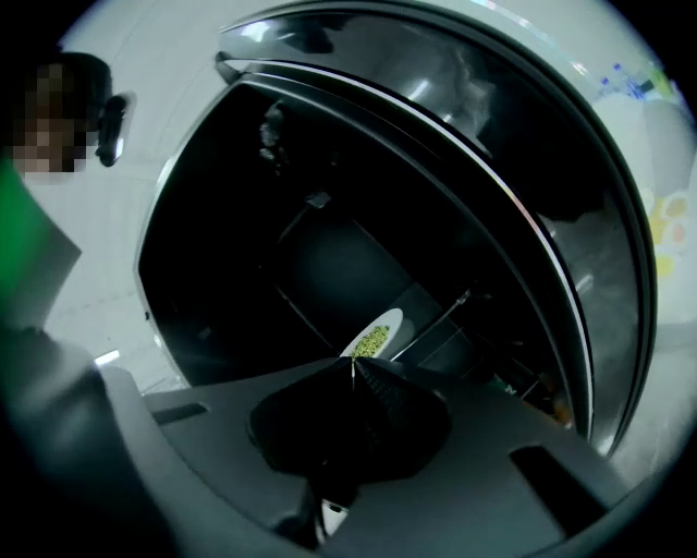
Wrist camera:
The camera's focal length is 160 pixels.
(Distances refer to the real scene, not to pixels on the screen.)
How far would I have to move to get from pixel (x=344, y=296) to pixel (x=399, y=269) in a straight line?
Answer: 5.6 in
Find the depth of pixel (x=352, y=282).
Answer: 15.2 in
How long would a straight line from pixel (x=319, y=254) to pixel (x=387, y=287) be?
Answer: 7.0 in
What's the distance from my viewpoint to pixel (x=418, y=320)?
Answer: 14.0 in
